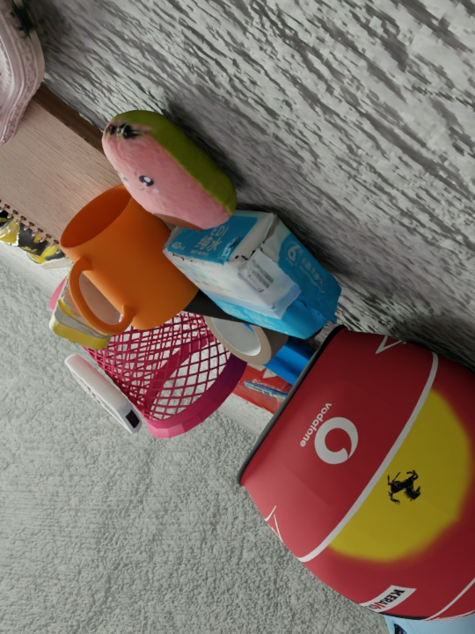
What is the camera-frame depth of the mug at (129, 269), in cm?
66.1
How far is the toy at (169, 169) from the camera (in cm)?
54.9
